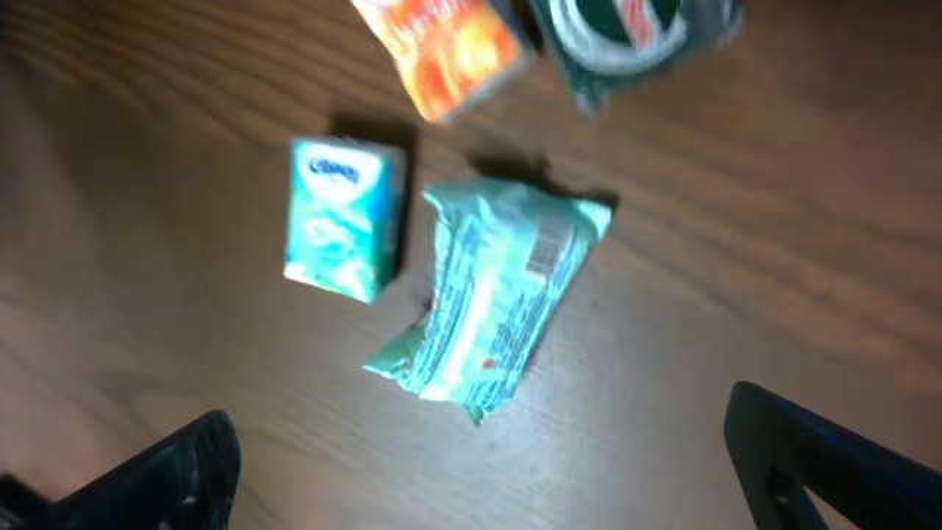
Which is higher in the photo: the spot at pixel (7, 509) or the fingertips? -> The fingertips
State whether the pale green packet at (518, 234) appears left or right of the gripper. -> Right
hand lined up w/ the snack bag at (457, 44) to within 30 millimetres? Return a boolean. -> False
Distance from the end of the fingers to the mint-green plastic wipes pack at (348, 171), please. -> 15.8 centimetres
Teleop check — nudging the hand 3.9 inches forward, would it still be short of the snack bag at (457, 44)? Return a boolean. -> True
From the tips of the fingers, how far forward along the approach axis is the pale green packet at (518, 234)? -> 11.6 centimetres
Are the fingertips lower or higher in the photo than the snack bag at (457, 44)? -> Lower
